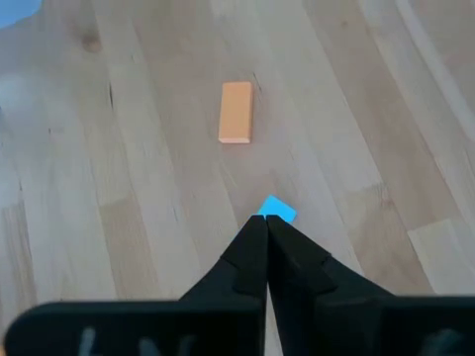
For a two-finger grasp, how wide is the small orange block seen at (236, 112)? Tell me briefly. Somewhere near 3.2 centimetres.
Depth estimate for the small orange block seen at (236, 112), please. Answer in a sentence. That's 32.6 centimetres.
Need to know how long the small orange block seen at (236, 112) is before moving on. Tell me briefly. Looks like 6.4 centimetres.
